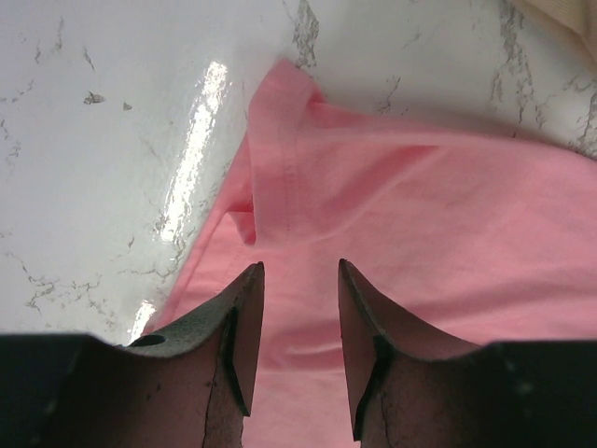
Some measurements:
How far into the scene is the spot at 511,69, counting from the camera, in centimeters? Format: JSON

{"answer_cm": 17.3}

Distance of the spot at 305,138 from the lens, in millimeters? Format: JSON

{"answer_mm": 162}

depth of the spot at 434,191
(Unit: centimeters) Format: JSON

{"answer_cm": 19.7}

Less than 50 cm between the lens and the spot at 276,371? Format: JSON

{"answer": true}

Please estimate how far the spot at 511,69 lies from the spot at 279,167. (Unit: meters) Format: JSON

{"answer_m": 0.121}

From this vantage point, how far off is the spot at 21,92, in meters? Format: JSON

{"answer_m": 0.165}

